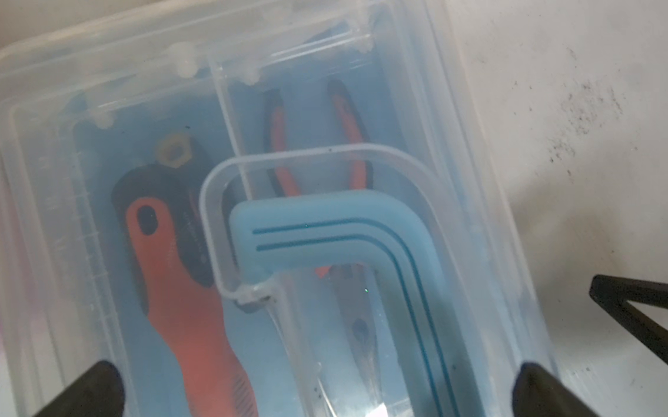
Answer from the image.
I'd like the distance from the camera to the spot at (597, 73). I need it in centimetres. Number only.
24.3
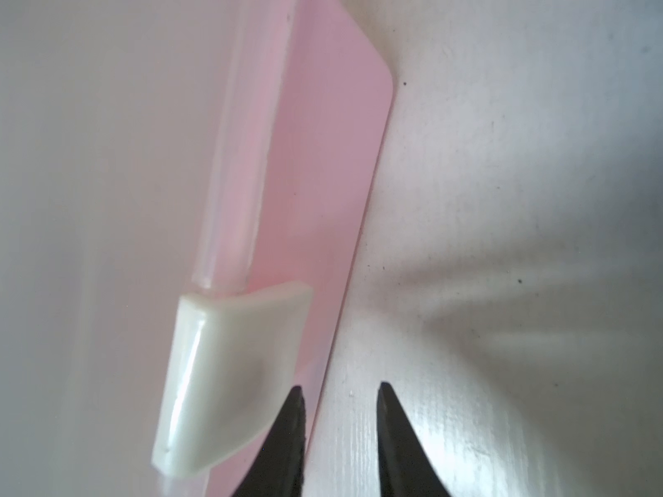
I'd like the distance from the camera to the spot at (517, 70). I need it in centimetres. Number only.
9.8
